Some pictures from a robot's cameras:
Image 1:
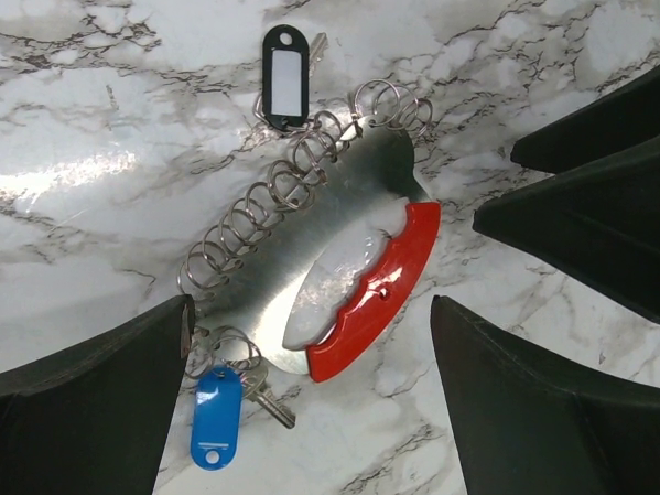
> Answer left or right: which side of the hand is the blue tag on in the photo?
left
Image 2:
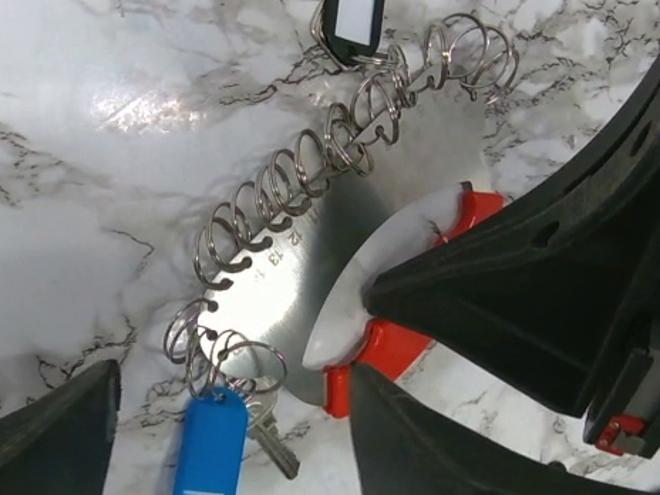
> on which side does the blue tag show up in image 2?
left
